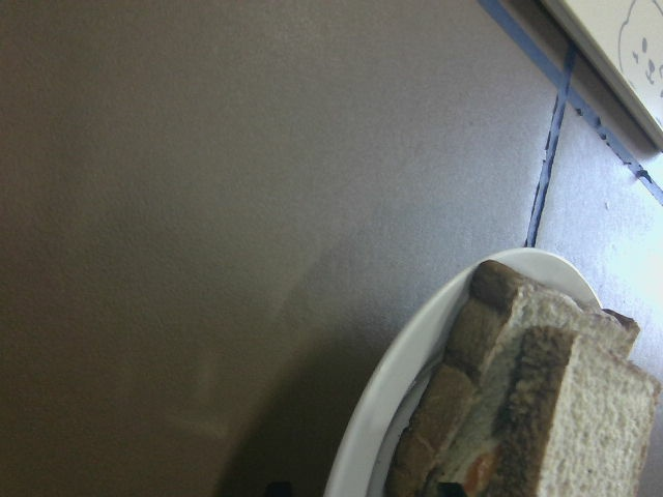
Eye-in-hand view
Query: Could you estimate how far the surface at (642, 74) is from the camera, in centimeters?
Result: Looks like 32.6 cm.
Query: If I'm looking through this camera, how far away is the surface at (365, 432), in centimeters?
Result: It's about 14.2 cm away.
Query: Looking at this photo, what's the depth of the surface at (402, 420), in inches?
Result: Looks like 6.5 in.
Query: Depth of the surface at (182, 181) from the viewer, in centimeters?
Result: Approximately 13.7 cm.
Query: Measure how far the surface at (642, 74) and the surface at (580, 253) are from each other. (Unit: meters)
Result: roughly 0.143 m
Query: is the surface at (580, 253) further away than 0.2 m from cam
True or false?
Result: true
